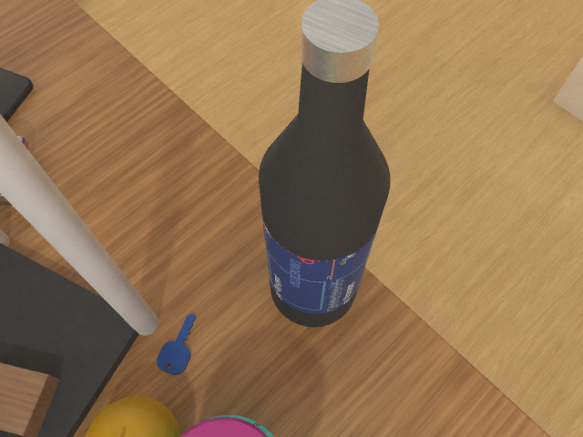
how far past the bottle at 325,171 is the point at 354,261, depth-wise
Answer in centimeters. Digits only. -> 7.9
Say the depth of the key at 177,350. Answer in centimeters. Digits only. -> 45.2
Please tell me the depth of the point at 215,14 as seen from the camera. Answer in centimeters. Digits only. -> 169.2
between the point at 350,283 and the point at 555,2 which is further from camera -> point at 555,2
